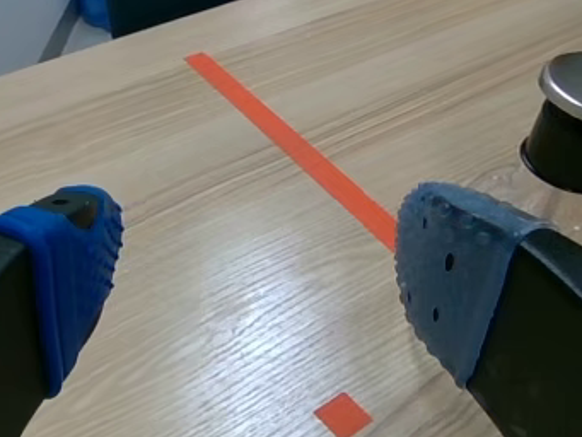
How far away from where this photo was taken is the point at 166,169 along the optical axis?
45.1 cm

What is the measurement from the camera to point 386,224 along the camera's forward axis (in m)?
0.42

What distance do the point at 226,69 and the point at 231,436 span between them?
0.32 m

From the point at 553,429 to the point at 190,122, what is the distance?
416mm

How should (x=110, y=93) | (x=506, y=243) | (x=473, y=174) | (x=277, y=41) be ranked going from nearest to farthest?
(x=506, y=243)
(x=473, y=174)
(x=110, y=93)
(x=277, y=41)

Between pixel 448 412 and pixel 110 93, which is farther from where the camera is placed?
pixel 110 93

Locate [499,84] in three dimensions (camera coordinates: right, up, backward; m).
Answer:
(0.159, 0.104, -0.537)

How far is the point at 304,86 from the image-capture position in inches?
20.76

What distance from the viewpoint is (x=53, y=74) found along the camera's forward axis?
529 millimetres

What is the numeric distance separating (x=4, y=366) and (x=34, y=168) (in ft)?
1.24

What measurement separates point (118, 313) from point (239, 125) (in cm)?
18.2

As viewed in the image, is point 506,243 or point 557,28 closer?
point 506,243

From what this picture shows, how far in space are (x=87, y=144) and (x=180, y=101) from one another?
8.1cm

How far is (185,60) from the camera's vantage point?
54.9 centimetres

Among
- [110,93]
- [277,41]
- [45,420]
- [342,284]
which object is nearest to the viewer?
[45,420]

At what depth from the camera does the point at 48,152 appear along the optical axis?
0.46 m

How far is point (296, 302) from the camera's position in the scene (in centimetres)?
37.7

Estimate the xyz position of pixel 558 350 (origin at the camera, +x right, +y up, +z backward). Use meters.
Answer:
(0.037, -0.018, -0.099)

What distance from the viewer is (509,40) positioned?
0.59 meters

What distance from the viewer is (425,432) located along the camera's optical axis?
1.075ft

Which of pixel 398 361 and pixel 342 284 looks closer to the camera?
pixel 398 361

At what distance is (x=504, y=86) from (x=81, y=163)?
325 millimetres

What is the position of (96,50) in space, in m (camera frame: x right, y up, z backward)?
(-0.167, 0.145, -0.557)
